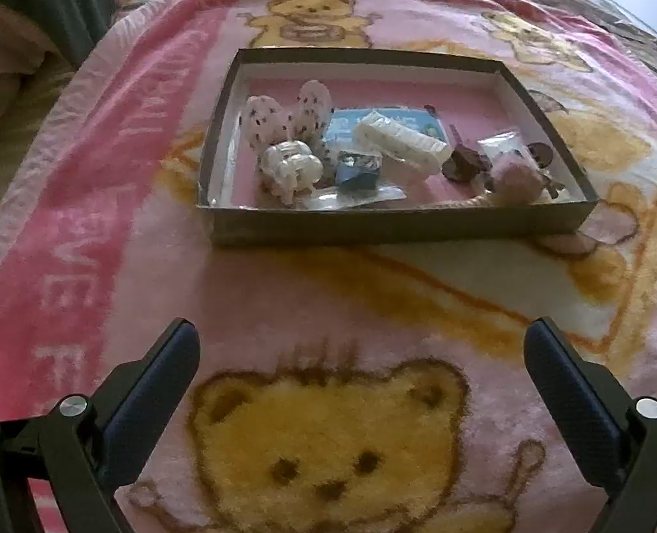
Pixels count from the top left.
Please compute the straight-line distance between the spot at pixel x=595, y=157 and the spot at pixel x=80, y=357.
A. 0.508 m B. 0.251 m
A.
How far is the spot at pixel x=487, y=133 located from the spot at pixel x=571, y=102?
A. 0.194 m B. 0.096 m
A.
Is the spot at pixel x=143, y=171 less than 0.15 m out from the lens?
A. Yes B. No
B.
